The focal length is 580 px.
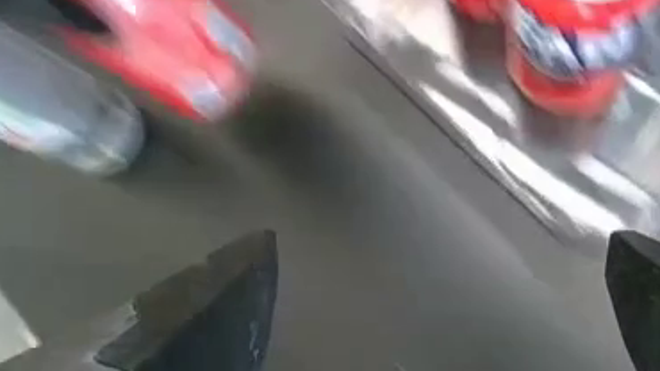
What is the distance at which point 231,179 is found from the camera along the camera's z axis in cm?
37.6

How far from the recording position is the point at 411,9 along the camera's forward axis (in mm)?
362

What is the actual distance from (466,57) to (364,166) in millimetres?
90

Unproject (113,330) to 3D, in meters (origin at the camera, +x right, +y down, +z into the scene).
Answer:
(-0.025, 0.017, 0.070)

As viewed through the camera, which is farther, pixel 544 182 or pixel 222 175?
pixel 222 175

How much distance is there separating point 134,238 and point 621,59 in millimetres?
305

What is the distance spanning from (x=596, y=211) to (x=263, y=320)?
251mm

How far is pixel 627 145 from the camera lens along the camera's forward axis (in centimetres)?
30.1

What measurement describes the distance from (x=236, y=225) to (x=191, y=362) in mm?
296

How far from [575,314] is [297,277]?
0.156 m

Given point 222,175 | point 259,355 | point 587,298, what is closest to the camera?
point 259,355

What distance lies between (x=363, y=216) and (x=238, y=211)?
0.081 metres

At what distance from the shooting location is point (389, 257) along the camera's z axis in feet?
1.090

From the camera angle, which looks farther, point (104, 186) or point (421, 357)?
point (104, 186)

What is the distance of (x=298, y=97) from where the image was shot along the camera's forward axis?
37.5 centimetres

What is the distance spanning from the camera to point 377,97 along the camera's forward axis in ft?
1.175

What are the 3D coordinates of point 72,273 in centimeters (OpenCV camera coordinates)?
(-16.6, 5.7, 39.5)

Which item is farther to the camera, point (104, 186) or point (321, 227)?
point (104, 186)

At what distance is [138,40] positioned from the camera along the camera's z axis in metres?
0.273

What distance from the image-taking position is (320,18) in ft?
1.262

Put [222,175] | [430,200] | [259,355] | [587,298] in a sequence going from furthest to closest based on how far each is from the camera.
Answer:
[222,175], [430,200], [587,298], [259,355]

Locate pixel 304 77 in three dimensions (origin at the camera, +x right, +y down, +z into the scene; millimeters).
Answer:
(-16, -70, 378)

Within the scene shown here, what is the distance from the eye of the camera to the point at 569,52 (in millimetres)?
236
